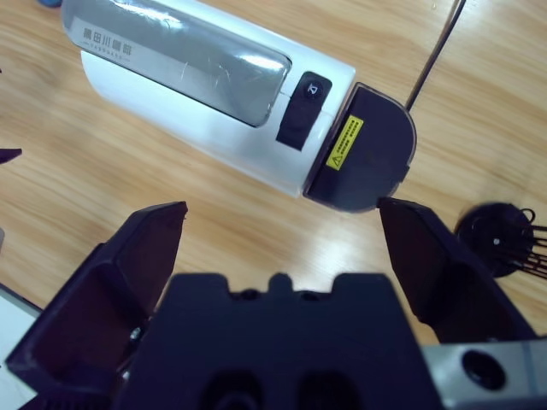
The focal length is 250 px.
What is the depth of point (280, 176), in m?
0.189
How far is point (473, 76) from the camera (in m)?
0.352
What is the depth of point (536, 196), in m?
0.358
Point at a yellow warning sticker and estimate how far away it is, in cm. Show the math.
Position in the image: (354, 124)
Opposite edges: (332, 168), (357, 118)
Size in pixels = sqrt((357 - 332)**2 + (168 - 118)**2) = 56 px
True size ~ 4.5 cm
Depth = focal length * true size / size in pixels = 250 * 4.5 / 56 = 20.1 cm
